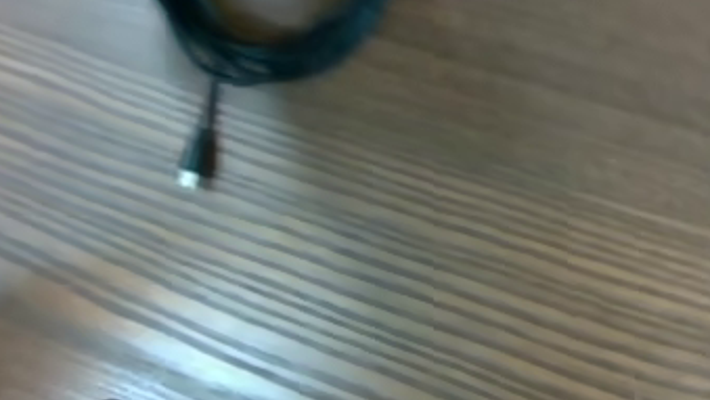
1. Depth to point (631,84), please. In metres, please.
Approx. 0.260 m.
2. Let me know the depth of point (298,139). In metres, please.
Approx. 0.312 m.
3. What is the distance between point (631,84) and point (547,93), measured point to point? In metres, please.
Approx. 0.033 m.
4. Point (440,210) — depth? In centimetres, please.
Approx. 29.1 cm.
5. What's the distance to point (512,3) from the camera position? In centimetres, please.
Approx. 27.5 cm.
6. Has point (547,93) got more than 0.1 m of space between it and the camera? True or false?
True.
